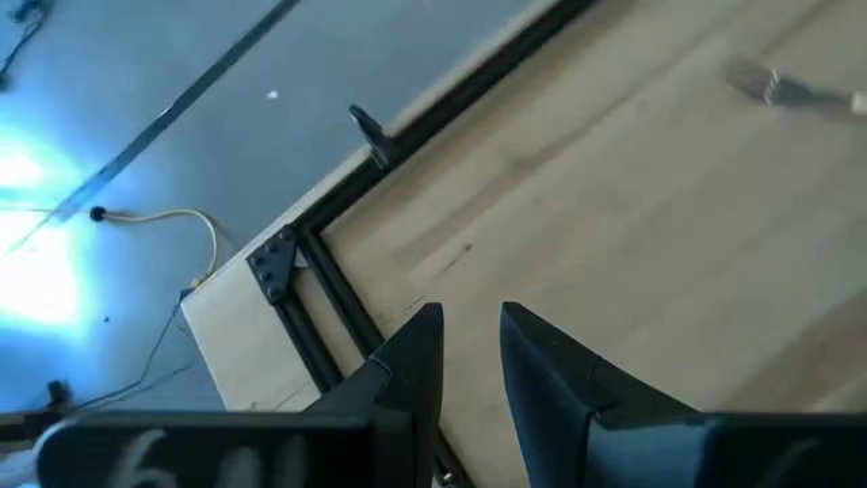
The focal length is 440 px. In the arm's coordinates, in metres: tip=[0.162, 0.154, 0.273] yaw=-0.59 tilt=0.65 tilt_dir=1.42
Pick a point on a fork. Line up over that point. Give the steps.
Fork: pixel (763, 83)
Spot straight below the gripper: (553, 343)
Gap right in the picture: about 0.184 m
Gap up in the picture: about 0.209 m
Picture right, in the arm's axes = (cos(yaw), sin(yaw)) = (cos(-0.59), sin(-0.59)) = (0.831, -0.556)
Picture up, in the arm's axes = (-sin(yaw), cos(yaw)) = (0.556, 0.831)
Move = gap right * picture right + gap up * picture up = 0.184 * (0.831, -0.556) + 0.209 * (0.556, 0.831) = (0.269, 0.071) m
Goal = tip + move = (0.162, 0.154) + (0.269, 0.071) = (0.431, 0.225) m
Length of the move = sqrt(0.269^2 + 0.071^2) = 0.278 m
Lined up already (within 0.02 m)? 0.278 >= 0.02, so no
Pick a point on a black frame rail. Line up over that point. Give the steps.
Black frame rail: pixel (272, 262)
Spot straight below the gripper: (553, 343)
Gap right in the picture: about -0.271 m
Gap up in the picture: about 0.085 m
Picture right, in the arm's axes = (cos(yaw), sin(yaw)) = (cos(-0.59), sin(-0.59)) = (0.831, -0.556)
Picture up, in the arm's axes = (-sin(yaw), cos(yaw)) = (0.556, 0.831)
Move = gap right * picture right + gap up * picture up = -0.271 * (0.831, -0.556) + 0.085 * (0.556, 0.831) = (-0.178, 0.221) m
Goal = tip + move = (0.162, 0.154) + (-0.178, 0.221) = (-0.016, 0.375) m
Length of the move = sqrt((-0.178)^2 + 0.221^2) = 0.284 m
Lined up already (within 0.02 m)? 0.284 >= 0.02, so no
